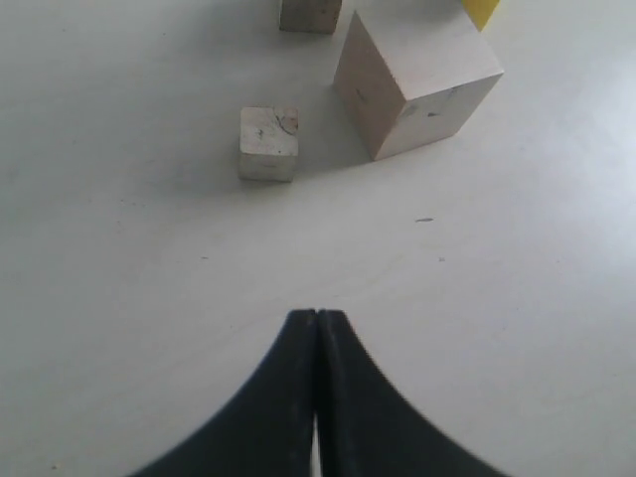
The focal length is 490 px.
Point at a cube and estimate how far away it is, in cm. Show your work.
Location: (268, 128)
Edge pixels: (267, 179), (270, 107)
Apparent span = √((270 − 267)² + (179 − 107)²) = 72 px
Physical span ≈ 5.2 cm
Depth = focal length × physical span ÷ apparent span = 490 × 5.2 ÷ 72 = 35.4 cm
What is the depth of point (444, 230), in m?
0.370
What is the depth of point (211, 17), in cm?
41.8
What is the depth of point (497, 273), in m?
0.362
